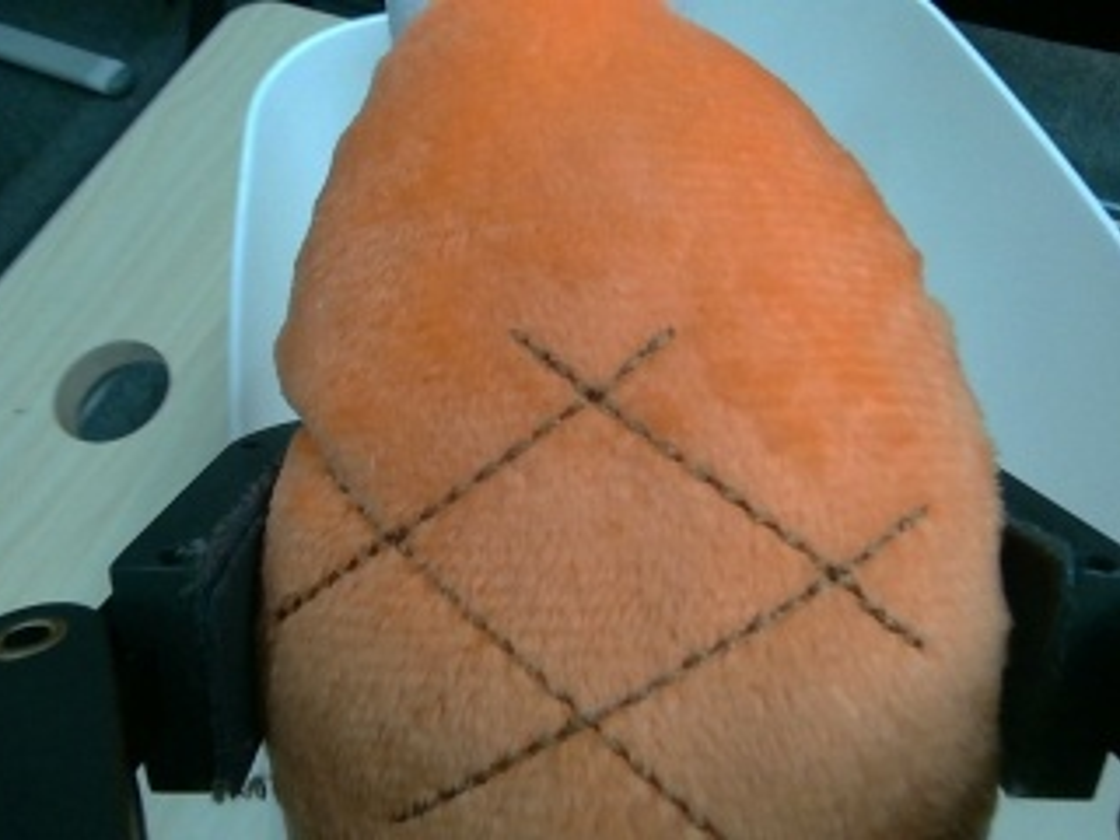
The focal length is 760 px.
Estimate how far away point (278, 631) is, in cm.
6.8
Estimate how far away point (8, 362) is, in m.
0.329
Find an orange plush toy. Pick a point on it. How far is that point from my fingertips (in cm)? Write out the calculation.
Where the fingertips would meet: pixel (590, 463), depth ≈ 11.2 cm
Orange plush toy: pixel (638, 607), depth ≈ 5.9 cm
Forward = object depth − fingertip depth = 5.9 − 11.2 = -5.3 cm
Right of the fingertips ≈ -0.1 cm
Down from the fingertips ≈ 0.8 cm
Total distance = √(forward² + right² + down²) = √((-5.3)² + (-0.1)² + 0.8²) = 5.4 cm
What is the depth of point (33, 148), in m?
1.268
